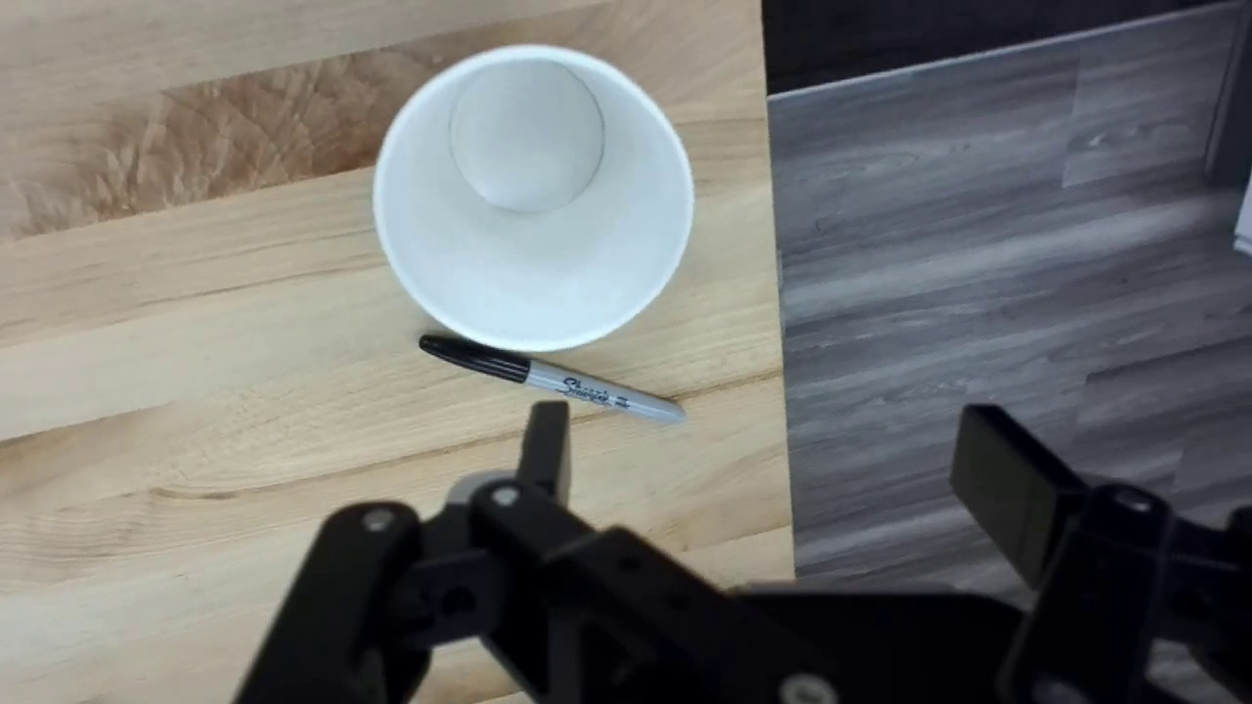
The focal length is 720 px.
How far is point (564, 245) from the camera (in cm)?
27.4
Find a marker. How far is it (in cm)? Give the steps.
Position in the image: (532, 373)
Edges: (420, 341), (684, 416)
Span in pixels = sqrt((684 - 420)**2 + (416 - 341)**2) = 274 px
Real span ~ 13.6 cm
Distance from the camera = focal length * real span / span in pixels = 720 * 13.6 / 274 = 35.7 cm
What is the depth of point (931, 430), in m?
1.597
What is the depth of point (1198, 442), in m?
1.753
